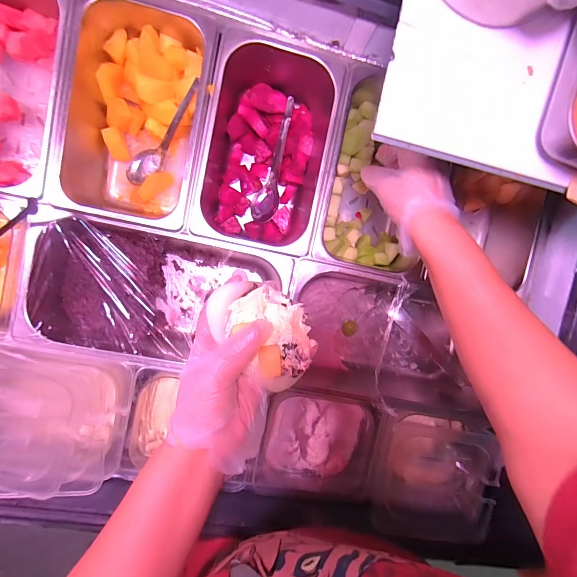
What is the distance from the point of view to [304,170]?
0.49 meters

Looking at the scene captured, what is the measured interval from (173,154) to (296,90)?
0.666ft

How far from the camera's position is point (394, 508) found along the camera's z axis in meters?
0.47

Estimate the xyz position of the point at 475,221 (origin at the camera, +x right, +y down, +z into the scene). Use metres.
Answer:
(0.308, -0.110, 0.533)

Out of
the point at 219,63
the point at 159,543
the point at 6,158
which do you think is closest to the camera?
the point at 159,543

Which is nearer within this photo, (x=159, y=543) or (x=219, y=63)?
(x=159, y=543)

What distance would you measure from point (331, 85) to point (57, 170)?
13.92 inches

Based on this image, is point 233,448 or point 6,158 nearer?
point 233,448

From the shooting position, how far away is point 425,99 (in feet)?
0.90

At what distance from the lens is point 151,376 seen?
0.42 metres

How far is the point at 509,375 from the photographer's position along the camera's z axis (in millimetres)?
278

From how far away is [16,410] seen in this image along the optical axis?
1.278 ft

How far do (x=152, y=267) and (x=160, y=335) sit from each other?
0.343ft

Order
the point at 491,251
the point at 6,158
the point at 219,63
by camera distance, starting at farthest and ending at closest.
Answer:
the point at 491,251, the point at 6,158, the point at 219,63

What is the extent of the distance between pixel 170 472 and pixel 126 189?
395 millimetres

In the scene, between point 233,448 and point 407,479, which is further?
point 407,479

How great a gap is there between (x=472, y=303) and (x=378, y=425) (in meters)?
0.25

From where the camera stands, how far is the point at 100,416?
40.3 centimetres

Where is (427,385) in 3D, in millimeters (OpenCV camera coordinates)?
(230, 161, 540)

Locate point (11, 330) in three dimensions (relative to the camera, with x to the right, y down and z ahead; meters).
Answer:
(-0.342, 0.052, 0.400)

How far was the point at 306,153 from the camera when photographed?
477 millimetres

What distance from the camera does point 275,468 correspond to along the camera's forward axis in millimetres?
483

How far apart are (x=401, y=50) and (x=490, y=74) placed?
8.2 centimetres
